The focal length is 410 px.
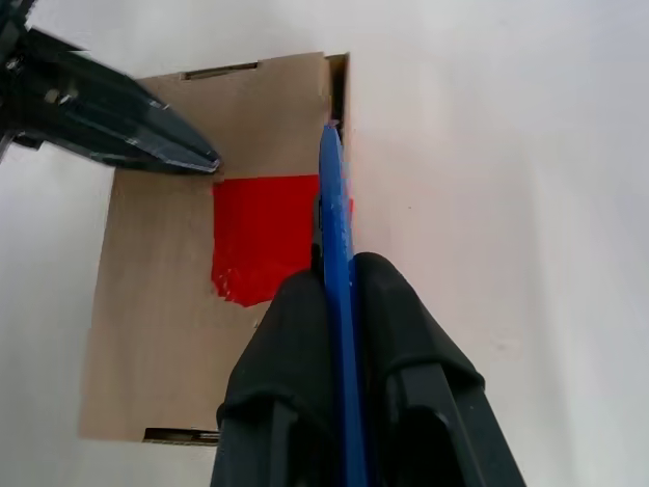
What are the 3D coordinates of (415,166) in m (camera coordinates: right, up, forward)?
(0.046, 0.039, 0.209)

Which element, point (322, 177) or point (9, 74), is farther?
point (9, 74)

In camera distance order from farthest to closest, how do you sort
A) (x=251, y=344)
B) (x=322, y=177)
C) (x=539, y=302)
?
(x=539, y=302) → (x=322, y=177) → (x=251, y=344)

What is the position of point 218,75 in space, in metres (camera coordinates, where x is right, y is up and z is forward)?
(-0.042, 0.067, 0.164)

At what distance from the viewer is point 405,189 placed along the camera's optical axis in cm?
20.7

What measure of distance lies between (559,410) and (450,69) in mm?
173

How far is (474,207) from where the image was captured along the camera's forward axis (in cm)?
19.9

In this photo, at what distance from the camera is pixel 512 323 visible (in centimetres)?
18.2

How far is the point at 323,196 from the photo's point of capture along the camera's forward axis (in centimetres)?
9.1

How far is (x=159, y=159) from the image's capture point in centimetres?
14.6

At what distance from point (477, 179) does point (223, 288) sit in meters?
0.14

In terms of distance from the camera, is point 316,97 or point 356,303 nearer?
point 356,303

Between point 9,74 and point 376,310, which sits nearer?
point 376,310

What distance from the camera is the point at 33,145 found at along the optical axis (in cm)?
15.5

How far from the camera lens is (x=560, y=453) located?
6.50 inches

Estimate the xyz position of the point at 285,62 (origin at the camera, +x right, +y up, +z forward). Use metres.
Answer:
(-0.015, 0.071, 0.160)

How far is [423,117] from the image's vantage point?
0.22 meters

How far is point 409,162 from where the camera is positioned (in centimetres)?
21.1

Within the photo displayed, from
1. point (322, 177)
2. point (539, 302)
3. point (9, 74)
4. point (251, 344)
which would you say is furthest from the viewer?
point (539, 302)

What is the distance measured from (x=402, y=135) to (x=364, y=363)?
17.1cm

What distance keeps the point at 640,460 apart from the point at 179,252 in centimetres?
19.1

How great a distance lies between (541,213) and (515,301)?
0.04 metres
